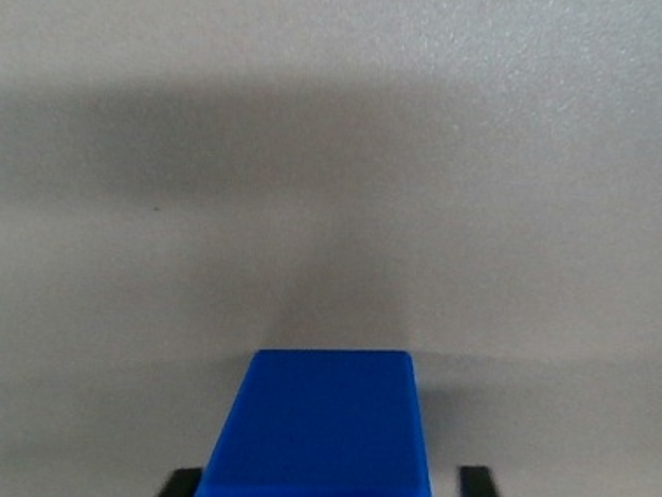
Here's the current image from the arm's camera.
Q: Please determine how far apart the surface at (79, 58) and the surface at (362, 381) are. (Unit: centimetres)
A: 11.1
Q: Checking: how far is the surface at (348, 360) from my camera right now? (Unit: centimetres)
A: 18.8
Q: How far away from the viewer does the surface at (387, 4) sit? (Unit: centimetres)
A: 17.2
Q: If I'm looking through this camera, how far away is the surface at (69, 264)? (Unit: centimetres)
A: 19.4
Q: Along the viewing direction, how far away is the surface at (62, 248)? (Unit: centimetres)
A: 19.3
